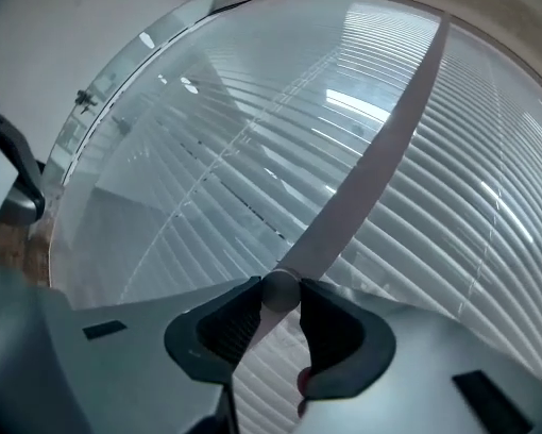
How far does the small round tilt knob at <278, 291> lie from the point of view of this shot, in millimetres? Looks like 113 millimetres.
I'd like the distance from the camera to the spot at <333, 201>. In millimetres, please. About 128 millimetres.
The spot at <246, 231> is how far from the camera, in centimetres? That's 15.8 centimetres.
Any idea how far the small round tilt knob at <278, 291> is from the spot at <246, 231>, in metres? About 0.068 metres, straight-line.
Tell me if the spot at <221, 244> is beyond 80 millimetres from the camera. yes
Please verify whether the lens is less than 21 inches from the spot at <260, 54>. yes
